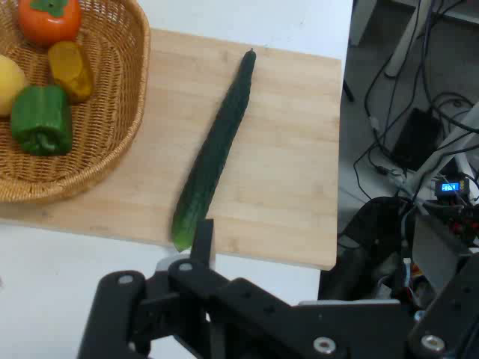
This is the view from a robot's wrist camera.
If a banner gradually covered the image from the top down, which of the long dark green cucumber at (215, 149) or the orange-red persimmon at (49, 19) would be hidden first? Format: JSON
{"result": "the orange-red persimmon"}

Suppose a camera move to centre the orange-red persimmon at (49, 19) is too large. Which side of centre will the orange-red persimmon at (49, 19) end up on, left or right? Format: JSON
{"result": "right"}

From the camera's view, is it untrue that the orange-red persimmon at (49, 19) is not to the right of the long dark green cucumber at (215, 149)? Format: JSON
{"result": "no"}

